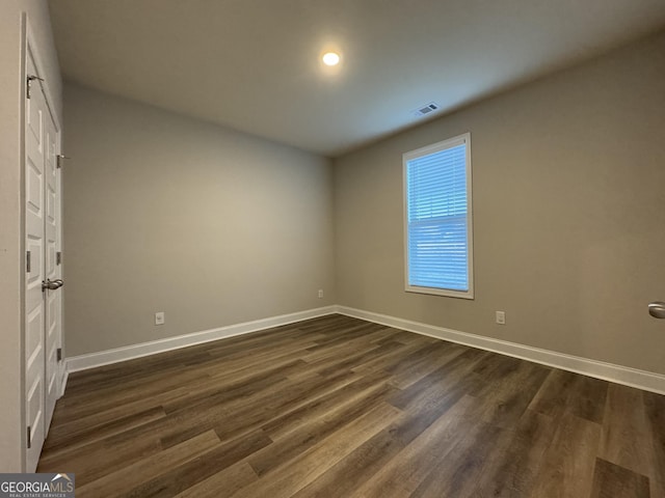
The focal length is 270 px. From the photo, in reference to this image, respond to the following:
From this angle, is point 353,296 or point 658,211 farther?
point 353,296

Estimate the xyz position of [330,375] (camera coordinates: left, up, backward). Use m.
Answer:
(0.01, -1.11, -2.33)

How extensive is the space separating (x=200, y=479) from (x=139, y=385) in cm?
134

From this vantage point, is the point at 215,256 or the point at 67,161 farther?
the point at 215,256

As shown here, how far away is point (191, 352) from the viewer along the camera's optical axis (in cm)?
291

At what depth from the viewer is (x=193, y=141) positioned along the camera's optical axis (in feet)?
10.4

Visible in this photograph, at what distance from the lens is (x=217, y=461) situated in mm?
1394

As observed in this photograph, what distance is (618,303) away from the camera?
2.16m

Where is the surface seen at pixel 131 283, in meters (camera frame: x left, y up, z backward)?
(2.10, -0.36, -2.77)

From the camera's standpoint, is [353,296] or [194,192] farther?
[353,296]

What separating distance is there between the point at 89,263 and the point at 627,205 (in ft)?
15.5

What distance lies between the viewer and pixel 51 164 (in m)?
1.85

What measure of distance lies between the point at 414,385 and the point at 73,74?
157 inches

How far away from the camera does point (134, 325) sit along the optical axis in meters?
2.78

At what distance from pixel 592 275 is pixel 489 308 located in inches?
35.4

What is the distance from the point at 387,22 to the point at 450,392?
9.06 feet

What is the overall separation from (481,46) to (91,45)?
3.02 meters

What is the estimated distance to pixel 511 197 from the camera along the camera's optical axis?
2727 millimetres

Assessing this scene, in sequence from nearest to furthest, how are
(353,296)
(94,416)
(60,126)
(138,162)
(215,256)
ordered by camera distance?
(94,416) → (60,126) → (138,162) → (215,256) → (353,296)

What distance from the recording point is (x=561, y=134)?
2420 millimetres

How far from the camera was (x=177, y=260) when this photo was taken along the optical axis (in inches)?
121

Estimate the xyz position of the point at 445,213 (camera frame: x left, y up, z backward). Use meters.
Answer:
(-1.38, 0.44, -3.27)

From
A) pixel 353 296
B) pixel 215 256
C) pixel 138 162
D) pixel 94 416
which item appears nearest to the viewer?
pixel 94 416
